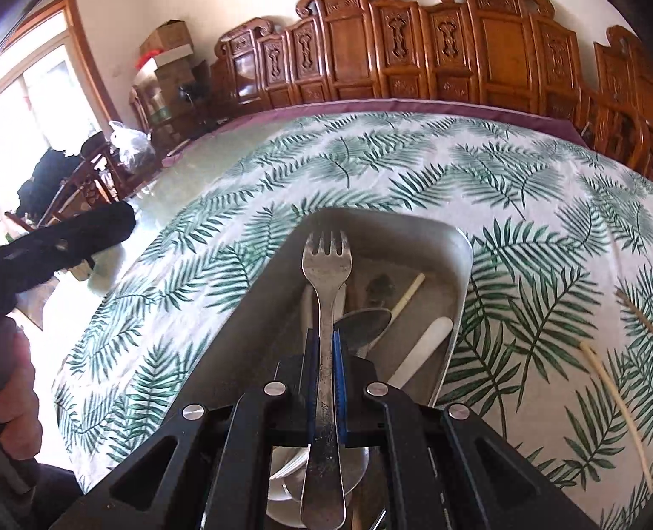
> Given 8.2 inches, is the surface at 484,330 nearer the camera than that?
yep
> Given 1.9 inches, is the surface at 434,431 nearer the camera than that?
nope
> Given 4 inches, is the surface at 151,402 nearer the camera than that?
nope
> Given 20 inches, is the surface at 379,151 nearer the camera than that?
yep
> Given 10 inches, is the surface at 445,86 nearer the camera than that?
nope
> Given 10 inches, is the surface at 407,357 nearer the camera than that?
yep
